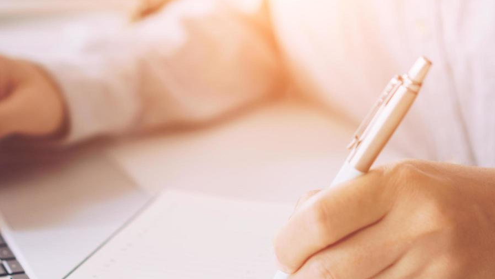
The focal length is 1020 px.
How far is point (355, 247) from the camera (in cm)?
44.9
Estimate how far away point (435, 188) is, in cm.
45.3
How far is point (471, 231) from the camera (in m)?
0.453
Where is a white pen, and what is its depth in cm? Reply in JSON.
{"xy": [372, 138], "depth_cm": 44.4}
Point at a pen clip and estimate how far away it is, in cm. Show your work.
Location: (374, 111)
Edges: (347, 149), (399, 75)
Span in the image = sqrt((399 - 347)^2 + (149 - 75)^2) = 90 px
Actual span ≈ 4.0 cm
Distance = focal length * actual span / span in the image = 1020 * 4.0 / 90 = 45.3 cm
